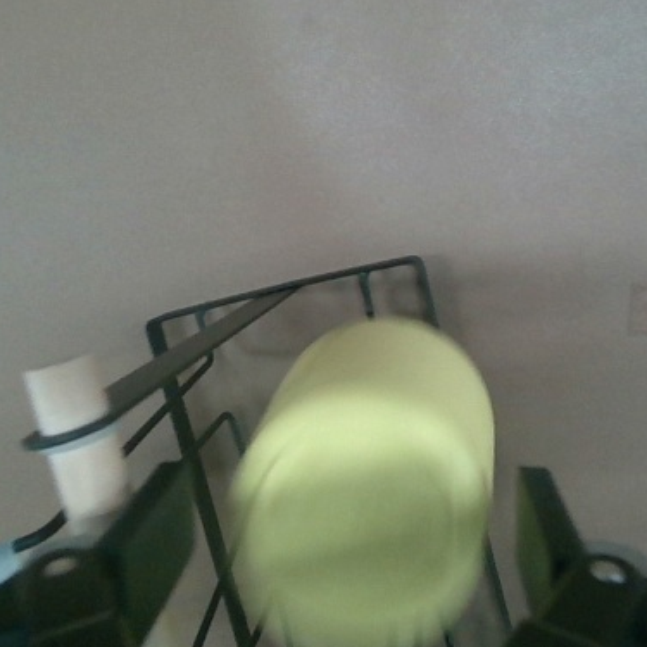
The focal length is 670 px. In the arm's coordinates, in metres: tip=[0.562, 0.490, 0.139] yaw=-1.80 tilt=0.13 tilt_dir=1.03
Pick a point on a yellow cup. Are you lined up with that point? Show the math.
Yellow cup: at (366, 473)
Where the gripper would land: (358, 490)
Gap right in the picture ≈ 0.004 m
Gap up in the picture ≈ 0.009 m
Picture right, in the arm's axes = (cos(yaw), sin(yaw)) = (cos(-1.80), sin(-1.80)) = (-0.227, -0.974)
Picture up, in the arm's axes = (-sin(yaw), cos(yaw)) = (0.974, -0.227)
Move = gap right × picture right + gap up × picture up = 0.004 × (-0.227, -0.974) + 0.009 × (0.974, -0.227) = (0.008, -0.006) m
New position = tip + move = (0.562, 0.490) + (0.008, -0.006) = (0.570, 0.484) m
Distance to move = √(0.008² + (-0.006)²) = 0.010 m
Lined up (within 0.02 m)? 0.010 < 0.02, so yes
